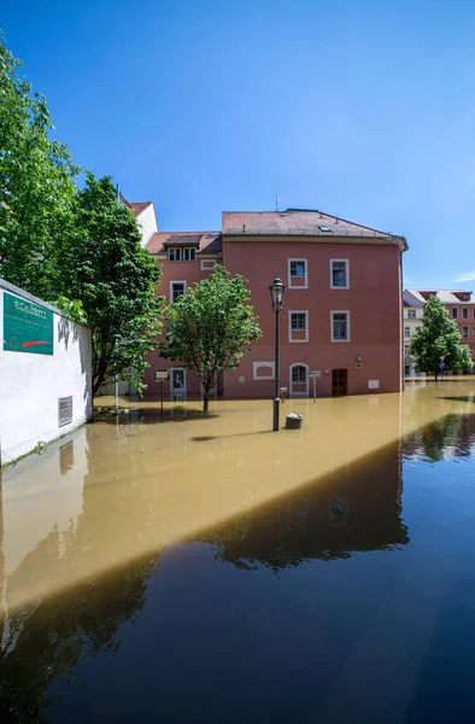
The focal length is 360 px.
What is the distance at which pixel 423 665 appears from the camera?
93.5 inches

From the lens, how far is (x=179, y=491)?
5754 millimetres

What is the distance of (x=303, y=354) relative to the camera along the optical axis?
24031mm

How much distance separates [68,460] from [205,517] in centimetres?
437

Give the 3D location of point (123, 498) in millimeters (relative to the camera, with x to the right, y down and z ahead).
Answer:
(-1730, 2078, 5477)

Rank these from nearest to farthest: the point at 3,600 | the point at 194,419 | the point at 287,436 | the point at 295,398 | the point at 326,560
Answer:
the point at 3,600 < the point at 326,560 < the point at 287,436 < the point at 194,419 < the point at 295,398

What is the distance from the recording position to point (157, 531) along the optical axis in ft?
14.3

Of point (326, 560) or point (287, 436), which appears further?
point (287, 436)

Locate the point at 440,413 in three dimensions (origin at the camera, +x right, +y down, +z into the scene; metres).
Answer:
(8.73, 2.20, 15.50)

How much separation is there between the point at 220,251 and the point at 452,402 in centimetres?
1758

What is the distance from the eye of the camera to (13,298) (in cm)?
742

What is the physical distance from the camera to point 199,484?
240 inches

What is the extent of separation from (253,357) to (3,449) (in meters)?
17.7

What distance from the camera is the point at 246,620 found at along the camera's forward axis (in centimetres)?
279

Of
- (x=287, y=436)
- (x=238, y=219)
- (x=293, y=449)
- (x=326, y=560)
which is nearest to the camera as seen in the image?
(x=326, y=560)

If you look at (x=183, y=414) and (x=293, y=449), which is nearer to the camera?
(x=293, y=449)

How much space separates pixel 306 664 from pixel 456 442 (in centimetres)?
882

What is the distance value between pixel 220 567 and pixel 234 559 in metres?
0.22

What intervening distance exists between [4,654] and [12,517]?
2.84 meters

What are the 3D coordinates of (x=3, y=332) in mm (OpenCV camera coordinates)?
(-4496, -566, 6914)

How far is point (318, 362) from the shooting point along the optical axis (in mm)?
24172

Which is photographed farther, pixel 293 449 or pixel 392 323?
pixel 392 323

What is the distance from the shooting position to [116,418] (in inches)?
565
